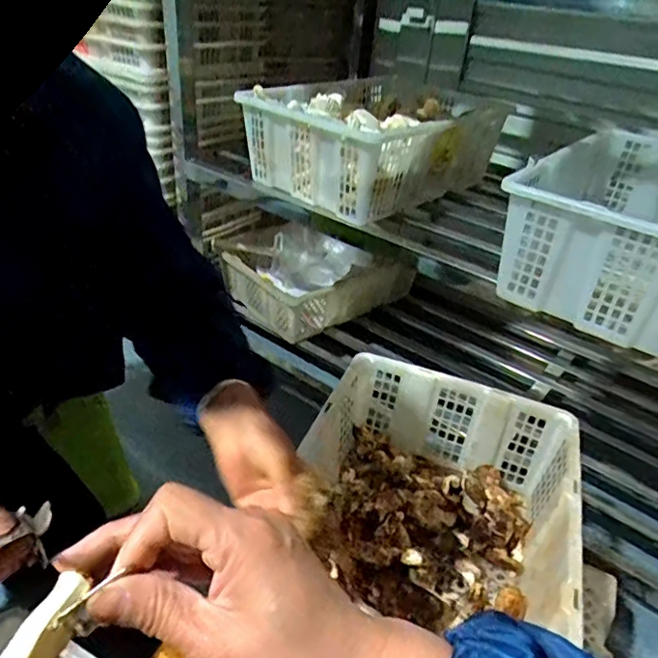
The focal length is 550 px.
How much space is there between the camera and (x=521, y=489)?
0.881 m

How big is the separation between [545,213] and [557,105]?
0.784 m

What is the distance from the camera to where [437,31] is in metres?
1.497

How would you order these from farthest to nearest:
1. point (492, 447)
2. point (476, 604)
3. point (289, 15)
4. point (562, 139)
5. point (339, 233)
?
point (289, 15)
point (562, 139)
point (339, 233)
point (492, 447)
point (476, 604)

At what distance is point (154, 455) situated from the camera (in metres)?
1.109

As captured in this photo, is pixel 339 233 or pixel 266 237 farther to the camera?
pixel 266 237

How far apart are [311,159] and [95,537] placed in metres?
0.826

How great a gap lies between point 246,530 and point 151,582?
0.160 feet

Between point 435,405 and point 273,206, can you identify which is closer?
point 435,405

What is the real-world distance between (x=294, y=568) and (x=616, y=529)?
3.220 ft

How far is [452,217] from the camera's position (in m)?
1.111

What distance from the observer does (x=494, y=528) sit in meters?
0.736

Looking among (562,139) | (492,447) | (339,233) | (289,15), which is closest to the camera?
(492,447)

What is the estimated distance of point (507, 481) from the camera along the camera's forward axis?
0.890 m

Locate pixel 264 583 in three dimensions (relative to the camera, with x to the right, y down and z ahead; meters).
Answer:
(-0.028, 0.110, 0.239)

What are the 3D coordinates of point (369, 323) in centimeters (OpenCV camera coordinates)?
(10.9, -1.4, 149.8)

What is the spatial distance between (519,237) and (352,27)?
1.109 meters

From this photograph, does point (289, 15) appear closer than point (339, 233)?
No

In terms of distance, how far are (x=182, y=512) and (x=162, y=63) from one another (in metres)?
1.118

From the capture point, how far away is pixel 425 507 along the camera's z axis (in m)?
0.786

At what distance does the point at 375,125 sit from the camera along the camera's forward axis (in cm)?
104.4

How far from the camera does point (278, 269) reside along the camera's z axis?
1.524m

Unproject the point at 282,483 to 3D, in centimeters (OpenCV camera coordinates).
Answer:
(-3.9, 12.9, 46.0)
